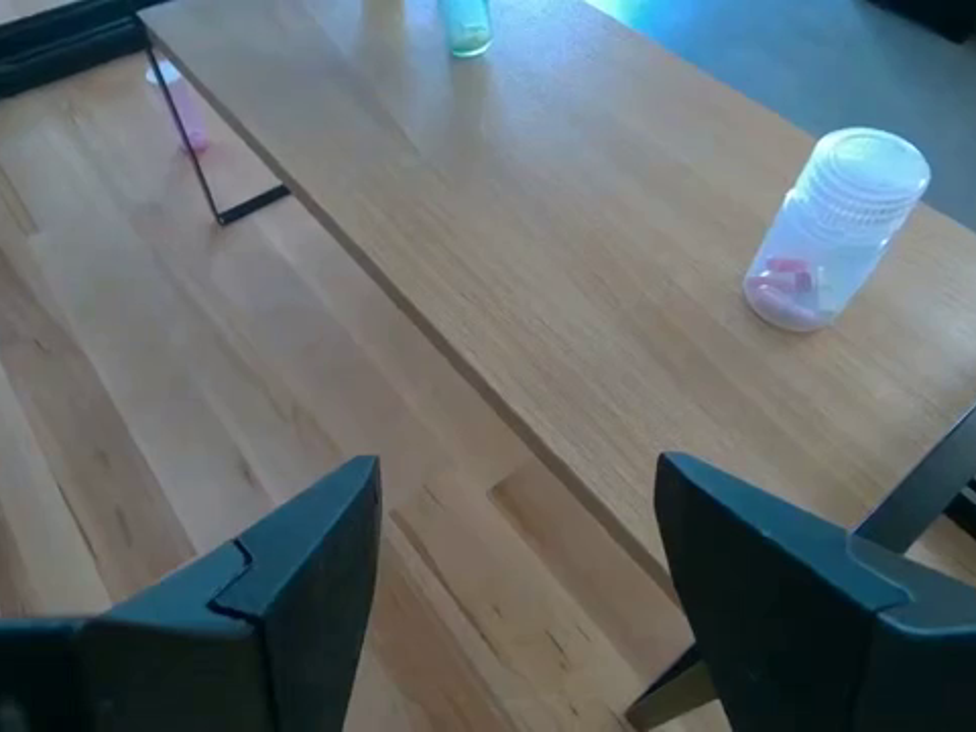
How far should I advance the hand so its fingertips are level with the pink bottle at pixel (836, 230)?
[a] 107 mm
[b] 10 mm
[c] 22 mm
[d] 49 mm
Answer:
a
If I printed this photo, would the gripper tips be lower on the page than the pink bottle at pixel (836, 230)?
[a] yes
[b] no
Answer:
a
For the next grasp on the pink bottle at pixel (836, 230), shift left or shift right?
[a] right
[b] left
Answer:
a
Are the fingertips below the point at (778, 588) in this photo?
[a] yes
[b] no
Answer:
b
